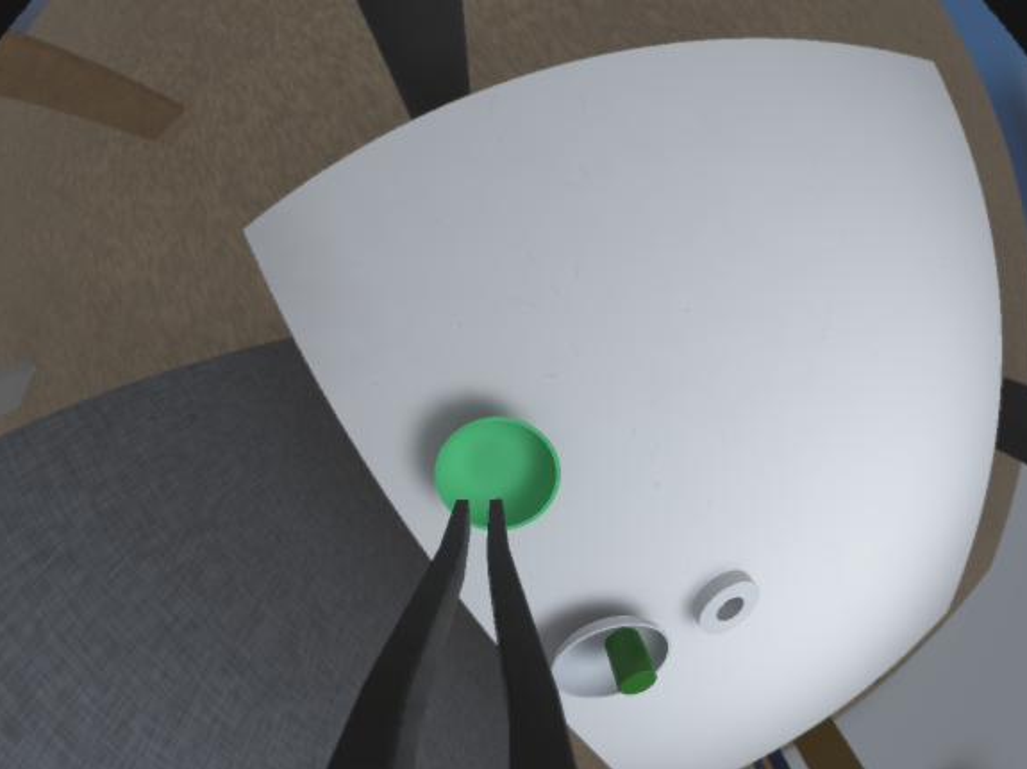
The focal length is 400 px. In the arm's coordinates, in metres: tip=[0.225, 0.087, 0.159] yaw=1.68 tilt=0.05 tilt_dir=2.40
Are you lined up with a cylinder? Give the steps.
Cylinder: pixel (629, 661)
Where the gripper would land: (483, 420)
Gap right in the picture ≈ 0.115 m
Gap up in the picture ≈ -0.215 m
Picture right, in the arm's axes = (cos(yaw), sin(yaw)) = (cos(1.68), sin(1.68)) = (-0.109, 0.994)
Picture up, in the arm's axes = (-sin(yaw), cos(yaw)) = (-0.994, -0.109)
Move = gap right * picture right + gap up * picture up = 0.115 * (-0.109, 0.994) + (-0.215) * (-0.994, -0.109) = (0.201, 0.138) m
Target = tip + move = (0.225, 0.087) + (0.201, 0.138) = (0.426, 0.225) m
Length of the move = sqrt(0.201^2 + 0.138^2) = 0.244 m
Lined up (within 0.02 m)? 0.244 >= 0.02, so no
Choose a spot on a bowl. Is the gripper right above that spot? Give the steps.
Bowl: pixel (499, 470)
Where the gripper would land: (483, 420)
Gap right in the picture ≈ 0.008 m
Gap up in the picture ≈ -0.043 m
Picture right, in the arm's axes = (cos(yaw), sin(yaw)) = (cos(1.68), sin(1.68)) = (-0.109, 0.994)
Picture up, in the arm's axes = (-sin(yaw), cos(yaw)) = (-0.994, -0.109)
Move = gap right * picture right + gap up * picture up = 0.008 * (-0.109, 0.994) + (-0.043) * (-0.994, -0.109) = (0.042, 0.013) m
Target = tip + move = (0.225, 0.087) + (0.042, 0.013) = (0.267, 0.100) m
Length of the move = sqrt(0.042^2 + 0.013^2) = 0.044 m
Lined up (within 0.02 m)? 0.044 >= 0.02, so no
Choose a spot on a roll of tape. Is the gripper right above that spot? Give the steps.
Roll of tape: pixel (733, 609)
Where the gripper would land: (483, 420)
Gap right in the picture ≈ 0.241 m
Gap up in the picture ≈ -0.212 m
Picture right, in the arm's axes = (cos(yaw), sin(yaw)) = (cos(1.68), sin(1.68)) = (-0.109, 0.994)
Picture up, in the arm's axes = (-sin(yaw), cos(yaw)) = (-0.994, -0.109)
Move = gap right * picture right + gap up * picture up = 0.241 * (-0.109, 0.994) + (-0.212) * (-0.994, -0.109) = (0.184, 0.263) m
Target = tip + move = (0.225, 0.087) + (0.184, 0.263) = (0.409, 0.350) m
Length of the move = sqrt(0.184^2 + 0.263^2) = 0.321 m
Lined up (within 0.02 m)? 0.321 >= 0.02, so no
